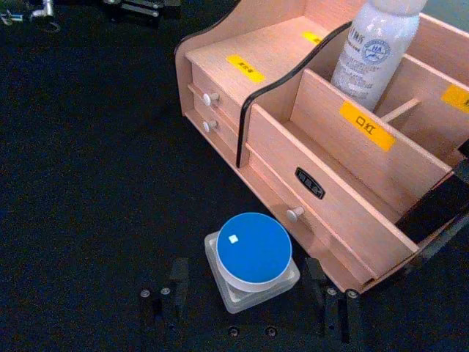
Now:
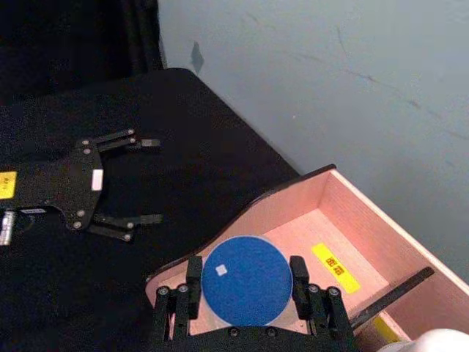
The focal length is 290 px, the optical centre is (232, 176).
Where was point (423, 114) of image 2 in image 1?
out of view
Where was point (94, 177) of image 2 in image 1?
out of view
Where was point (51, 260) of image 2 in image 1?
[71, 84]
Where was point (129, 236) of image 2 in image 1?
[156, 13]
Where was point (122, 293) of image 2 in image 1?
[142, 100]
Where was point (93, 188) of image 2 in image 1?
out of view
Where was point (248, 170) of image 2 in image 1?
hidden
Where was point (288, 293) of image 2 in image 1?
on the gripper
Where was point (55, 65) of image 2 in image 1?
out of view
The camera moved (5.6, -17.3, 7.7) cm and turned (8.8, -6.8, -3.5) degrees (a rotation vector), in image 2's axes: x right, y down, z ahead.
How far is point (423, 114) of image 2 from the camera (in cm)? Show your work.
Match in image 1: out of view, so can't triangulate
Estimated depth ≈ 26.0 cm
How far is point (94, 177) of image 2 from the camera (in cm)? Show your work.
Match in image 1: out of view, so can't triangulate
Estimated depth ≈ 25.7 cm
